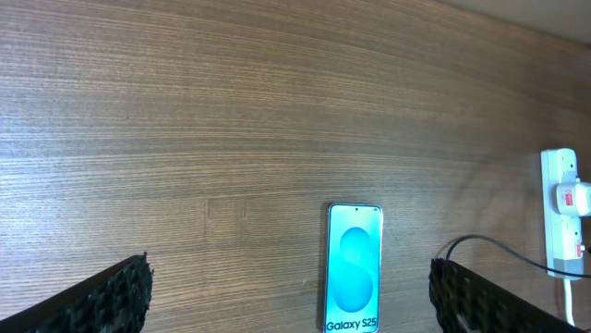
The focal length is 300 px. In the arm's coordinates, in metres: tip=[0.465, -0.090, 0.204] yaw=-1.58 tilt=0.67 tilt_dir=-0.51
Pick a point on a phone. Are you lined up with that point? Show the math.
Phone: at (355, 220)
Where the gripper would land, going straight down: (218, 225)
Error right in the picture ≈ 0.154 m
Error up in the picture ≈ 0.003 m
Picture right, in the arm's axes = (cos(yaw), sin(yaw)) = (cos(-1.58), sin(-1.58)) = (-0.009, -1.000)
Picture up, in the arm's axes = (-sin(yaw), cos(yaw)) = (1.000, -0.009)
Move = error right · picture right + error up · picture up = 0.154 · (-0.009, -1.000) + 0.003 · (1.000, -0.009) = (0.002, -0.154) m
Target = tip + move = (0.465, -0.090) + (0.002, -0.154) = (0.467, -0.244) m
Length of the move = √(0.002² + (-0.154)²) = 0.154 m
Lined up (within 0.02 m)? 0.154 ≥ 0.02, so no
